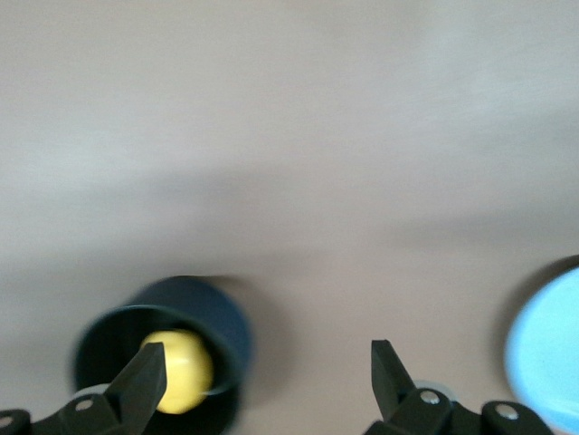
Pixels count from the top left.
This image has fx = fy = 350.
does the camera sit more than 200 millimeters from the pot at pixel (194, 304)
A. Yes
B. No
A.
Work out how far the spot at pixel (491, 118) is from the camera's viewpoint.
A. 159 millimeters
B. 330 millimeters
B.
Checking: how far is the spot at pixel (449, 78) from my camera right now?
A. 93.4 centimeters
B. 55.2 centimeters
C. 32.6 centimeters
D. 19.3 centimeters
C.
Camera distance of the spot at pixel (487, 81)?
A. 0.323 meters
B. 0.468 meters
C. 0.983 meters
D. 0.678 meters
A.
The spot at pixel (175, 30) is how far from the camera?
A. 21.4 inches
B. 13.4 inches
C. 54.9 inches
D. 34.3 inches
B.
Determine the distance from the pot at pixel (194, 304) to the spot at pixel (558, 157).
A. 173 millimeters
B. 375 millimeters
B.
